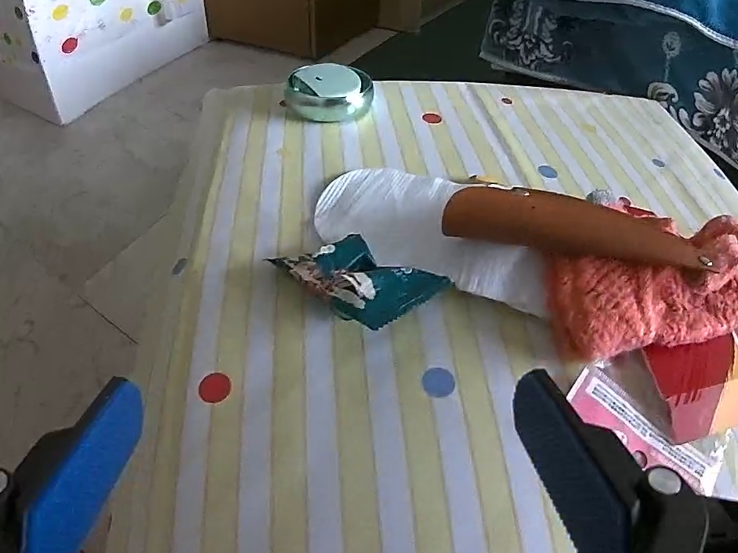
Input: How far back from the lens is the round green tin (centimetres)? Format: JSON
Output: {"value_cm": 34.3}
Input: How far back from the lens is the pink flat packet (centimetres)? Format: JSON
Output: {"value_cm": 18.2}
Input: How far back from the lens is the table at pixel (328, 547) (centimetres)? Format: JSON
Output: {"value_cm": 15.7}
Input: How far back from the lens is the coral knitted cloth (centimetres)? Format: JSON
Output: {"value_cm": 20.7}
Input: How far back from the lens is the torn teal snack wrapper (centimetres)? Format: JSON
Output: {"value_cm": 20.6}
Input: Looking at the round green tin, how wide is it (centimetres)? Format: JSON
Output: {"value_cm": 6.9}
